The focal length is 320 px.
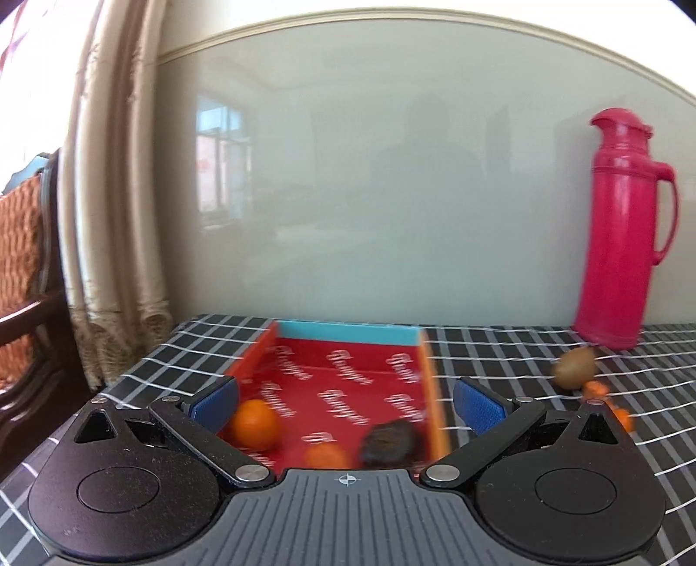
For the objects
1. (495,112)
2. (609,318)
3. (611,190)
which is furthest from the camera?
(495,112)

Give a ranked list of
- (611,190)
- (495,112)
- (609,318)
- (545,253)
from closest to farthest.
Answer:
(611,190) < (609,318) < (495,112) < (545,253)

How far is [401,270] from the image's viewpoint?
0.532 m

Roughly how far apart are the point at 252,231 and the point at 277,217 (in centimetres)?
5.3

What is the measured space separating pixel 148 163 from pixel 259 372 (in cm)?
44.8

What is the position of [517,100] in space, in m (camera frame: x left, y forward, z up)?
(-0.286, 0.414, 0.335)

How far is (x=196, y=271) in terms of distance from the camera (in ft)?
1.942

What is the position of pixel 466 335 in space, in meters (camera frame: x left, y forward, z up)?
(-0.181, 0.470, -0.052)

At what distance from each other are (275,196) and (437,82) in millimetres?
340

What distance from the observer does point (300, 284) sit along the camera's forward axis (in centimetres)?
56.7

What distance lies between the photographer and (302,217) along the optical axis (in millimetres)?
532

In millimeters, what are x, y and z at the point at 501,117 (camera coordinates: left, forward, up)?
(-254, 430, 301)

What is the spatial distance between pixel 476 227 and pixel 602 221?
219 mm

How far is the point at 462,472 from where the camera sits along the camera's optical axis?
6.0cm

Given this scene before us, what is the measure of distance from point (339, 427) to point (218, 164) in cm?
49.4

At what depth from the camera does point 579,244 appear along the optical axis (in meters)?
0.464

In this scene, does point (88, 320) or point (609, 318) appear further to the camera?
point (88, 320)

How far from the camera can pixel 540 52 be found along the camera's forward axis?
371 mm

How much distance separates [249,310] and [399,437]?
0.442 meters

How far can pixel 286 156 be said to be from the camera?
0.505 m

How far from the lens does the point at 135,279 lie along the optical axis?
20.51 inches

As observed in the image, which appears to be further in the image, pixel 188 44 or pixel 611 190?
pixel 188 44

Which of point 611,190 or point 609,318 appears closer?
point 611,190
